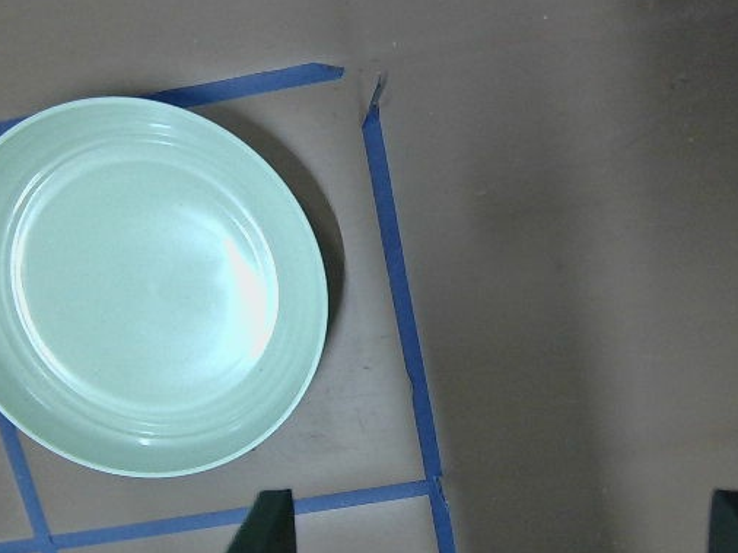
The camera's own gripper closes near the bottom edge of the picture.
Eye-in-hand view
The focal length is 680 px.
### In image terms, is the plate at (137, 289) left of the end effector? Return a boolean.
true

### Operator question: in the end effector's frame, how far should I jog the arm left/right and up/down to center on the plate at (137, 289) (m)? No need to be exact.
0.17 left, then 0.03 up

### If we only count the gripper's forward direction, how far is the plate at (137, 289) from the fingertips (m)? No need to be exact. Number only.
0.21

